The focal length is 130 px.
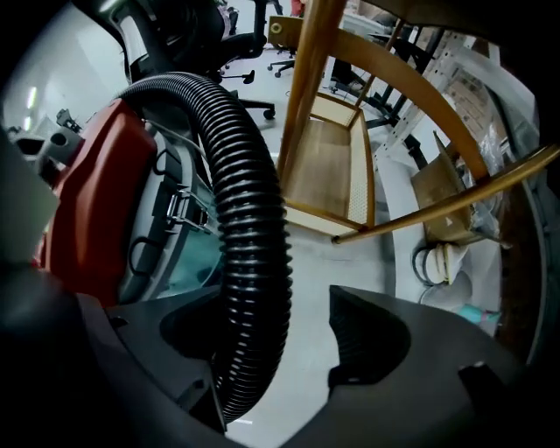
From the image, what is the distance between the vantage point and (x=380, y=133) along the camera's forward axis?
2.175 feet

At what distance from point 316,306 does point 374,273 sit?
10.37 inches

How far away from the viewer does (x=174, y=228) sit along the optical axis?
126mm

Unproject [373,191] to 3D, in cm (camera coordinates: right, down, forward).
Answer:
(28.3, -9.2, 33.9)

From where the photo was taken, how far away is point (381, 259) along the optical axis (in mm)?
444

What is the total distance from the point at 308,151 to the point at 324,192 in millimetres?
203

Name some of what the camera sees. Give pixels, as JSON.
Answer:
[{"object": "hose", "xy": [255, 235]}]

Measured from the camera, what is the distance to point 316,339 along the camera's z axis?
0.36m

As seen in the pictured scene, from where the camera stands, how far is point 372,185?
1.135ft

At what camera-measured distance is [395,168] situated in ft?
1.22

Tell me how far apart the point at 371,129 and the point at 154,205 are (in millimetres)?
1130

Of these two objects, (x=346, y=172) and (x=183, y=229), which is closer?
(x=183, y=229)

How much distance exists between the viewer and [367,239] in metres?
0.47

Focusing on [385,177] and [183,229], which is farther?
[385,177]

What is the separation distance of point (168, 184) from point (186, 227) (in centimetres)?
5.5

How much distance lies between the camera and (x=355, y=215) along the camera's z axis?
40.2 cm

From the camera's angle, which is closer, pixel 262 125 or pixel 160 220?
pixel 160 220

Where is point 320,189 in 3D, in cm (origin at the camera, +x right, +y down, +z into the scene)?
(16.2, -12.5, 48.1)
